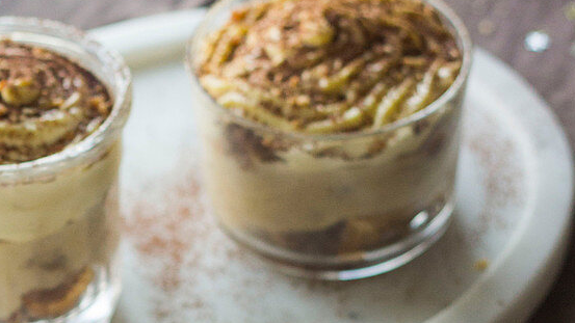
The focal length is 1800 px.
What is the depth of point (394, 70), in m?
0.553
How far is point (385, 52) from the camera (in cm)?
55.5
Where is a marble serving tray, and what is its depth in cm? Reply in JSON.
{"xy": [215, 278], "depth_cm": 58.3}
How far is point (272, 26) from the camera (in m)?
0.568
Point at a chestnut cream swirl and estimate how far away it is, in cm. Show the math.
Position in the image: (329, 57)
Edges: (197, 66), (460, 50)
Apparent size = sqrt((460 - 197)**2 + (66 - 50)**2) = 263 px
Real size ~ 8.1 cm
Depth = focal length * real size / apparent size = 1800 * 8.1 / 263 = 55.4 cm
